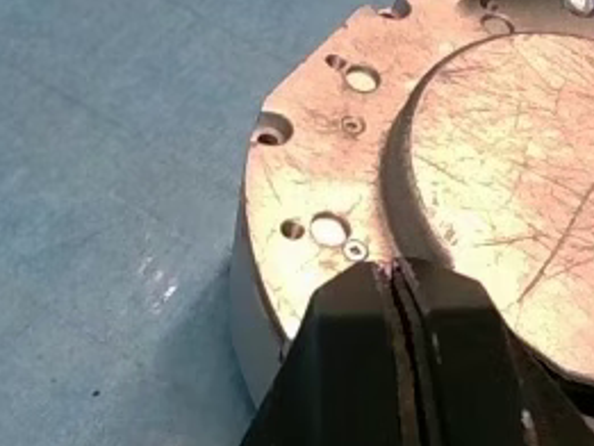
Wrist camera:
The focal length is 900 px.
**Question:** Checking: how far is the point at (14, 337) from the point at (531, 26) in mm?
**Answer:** 99

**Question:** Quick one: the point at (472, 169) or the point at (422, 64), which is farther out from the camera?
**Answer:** point at (422, 64)

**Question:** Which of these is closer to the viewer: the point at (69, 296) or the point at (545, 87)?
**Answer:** point at (545, 87)

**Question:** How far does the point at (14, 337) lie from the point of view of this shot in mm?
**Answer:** 146

